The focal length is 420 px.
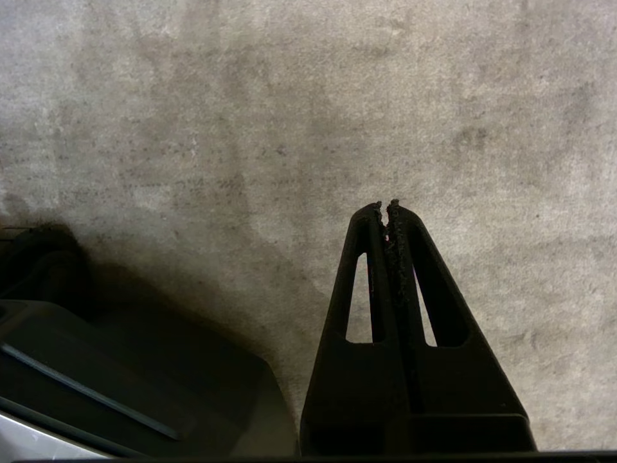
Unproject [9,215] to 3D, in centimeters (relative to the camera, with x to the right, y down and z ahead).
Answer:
(-31.0, -1.7, 46.6)

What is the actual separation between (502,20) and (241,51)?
23.4cm

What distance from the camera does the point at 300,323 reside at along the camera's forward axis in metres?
0.489

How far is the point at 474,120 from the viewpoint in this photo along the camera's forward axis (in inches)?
15.22

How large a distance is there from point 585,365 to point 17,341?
0.565 meters

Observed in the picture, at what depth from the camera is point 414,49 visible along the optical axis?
0.369 m

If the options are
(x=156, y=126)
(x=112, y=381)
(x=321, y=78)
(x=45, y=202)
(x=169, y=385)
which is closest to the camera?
(x=112, y=381)

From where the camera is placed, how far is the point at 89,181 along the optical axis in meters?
0.444

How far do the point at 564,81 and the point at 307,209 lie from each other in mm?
272

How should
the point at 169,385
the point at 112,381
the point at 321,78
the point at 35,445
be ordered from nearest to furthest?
the point at 35,445 < the point at 112,381 < the point at 169,385 < the point at 321,78

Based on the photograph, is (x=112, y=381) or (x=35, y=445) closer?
(x=35, y=445)

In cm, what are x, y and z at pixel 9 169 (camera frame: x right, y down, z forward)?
(-29.7, -6.2, 44.6)

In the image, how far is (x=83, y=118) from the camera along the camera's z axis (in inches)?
16.54

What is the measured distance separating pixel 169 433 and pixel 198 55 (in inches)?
12.21

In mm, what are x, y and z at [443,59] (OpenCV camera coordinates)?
(123, -156, 369)

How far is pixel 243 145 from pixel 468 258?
0.263 m

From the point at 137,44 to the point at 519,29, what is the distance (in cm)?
34.1

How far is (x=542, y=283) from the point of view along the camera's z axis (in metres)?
0.446

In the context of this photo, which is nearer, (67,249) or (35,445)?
(35,445)

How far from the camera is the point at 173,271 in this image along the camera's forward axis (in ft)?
1.563

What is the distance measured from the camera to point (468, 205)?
0.419 meters

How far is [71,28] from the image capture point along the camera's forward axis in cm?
39.0
